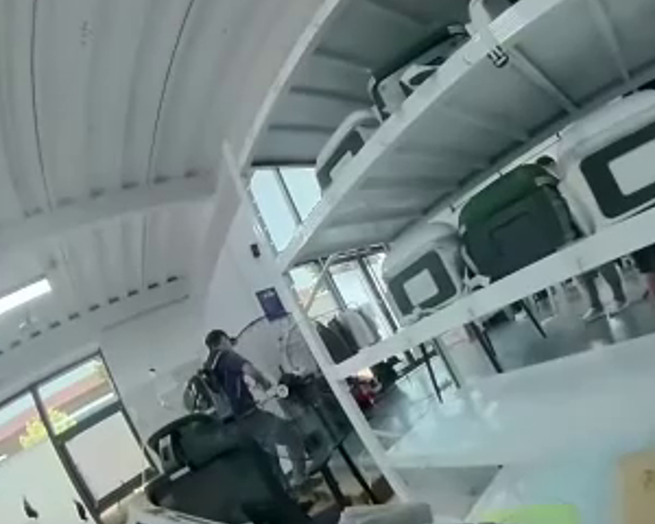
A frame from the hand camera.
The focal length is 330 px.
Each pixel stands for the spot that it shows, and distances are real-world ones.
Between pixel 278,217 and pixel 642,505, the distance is 5.529 meters.
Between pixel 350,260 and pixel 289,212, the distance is 1.237 meters.
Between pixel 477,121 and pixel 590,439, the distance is 0.829 meters.
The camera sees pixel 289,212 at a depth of 5.709 meters.
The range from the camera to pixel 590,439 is 0.438 meters.
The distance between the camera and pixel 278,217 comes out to 5.520 meters.
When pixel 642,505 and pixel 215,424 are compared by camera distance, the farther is pixel 215,424.
